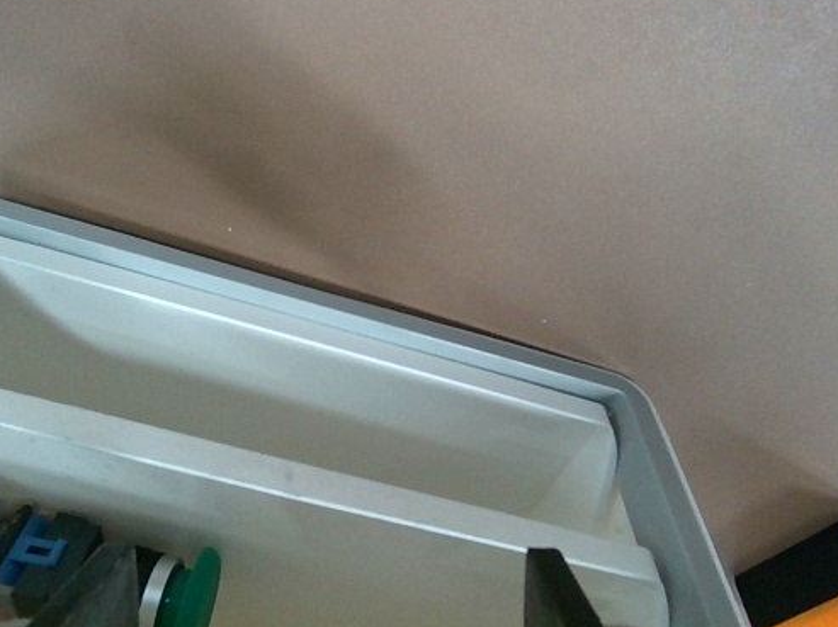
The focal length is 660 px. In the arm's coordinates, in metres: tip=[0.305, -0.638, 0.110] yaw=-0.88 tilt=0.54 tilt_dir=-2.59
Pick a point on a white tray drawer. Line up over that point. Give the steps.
White tray drawer: at (335, 498)
Where the gripper would land: (345, 482)
Error right in the image ≈ -0.003 m
Error up in the image ≈ -0.003 m
Image right, in the arm's axes = (cos(yaw), sin(yaw)) = (cos(-0.88), sin(-0.88)) = (0.637, -0.771)
Image up, in the arm's axes = (-sin(yaw), cos(yaw)) = (0.771, 0.637)
Move = error right × image right + error up × image up = -0.003 × (0.637, -0.771) + (-0.003) × (0.771, 0.637) = (-0.004, 0.000) m
New position = tip + move = (0.305, -0.638) + (-0.004, 0.000) = (0.301, -0.638) m
Distance to move = √((-0.004)² + 0.000²) = 0.004 m
Lined up to begin with (within 0.02 m)? 0.004 < 0.02, so yes
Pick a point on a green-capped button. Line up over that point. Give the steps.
Green-capped button: at (184, 607)
Where the gripper would land: (345, 482)
Error right in the image ≈ -0.047 m
Error up in the image ≈ -0.033 m
Image right, in the arm's axes = (cos(yaw), sin(yaw)) = (cos(-0.88), sin(-0.88)) = (0.637, -0.771)
Image up, in the arm's axes = (-sin(yaw), cos(yaw)) = (0.771, 0.637)
Move = error right × image right + error up × image up = -0.047 × (0.637, -0.771) + (-0.033) × (0.771, 0.637) = (-0.055, 0.015) m
New position = tip + move = (0.305, -0.638) + (-0.055, 0.015) = (0.250, -0.623) m
Distance to move = √((-0.055)² + 0.015²) = 0.057 m
Lined up to begin with (within 0.02 m)? 0.057 ≥ 0.02, so no
